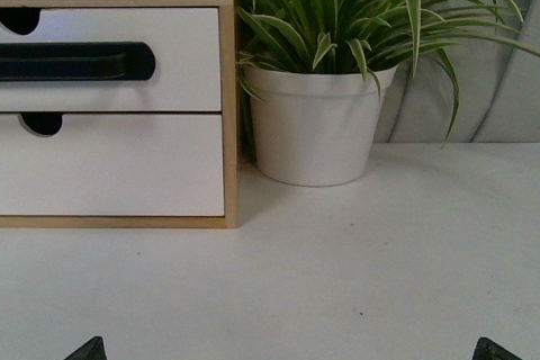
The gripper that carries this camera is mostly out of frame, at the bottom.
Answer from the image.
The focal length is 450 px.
The horizontal and vertical correction to target the potted plant is 6.7 cm to the right and 3.2 cm up.
